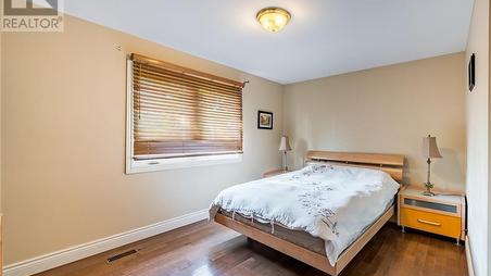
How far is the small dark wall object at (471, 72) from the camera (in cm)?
186.5
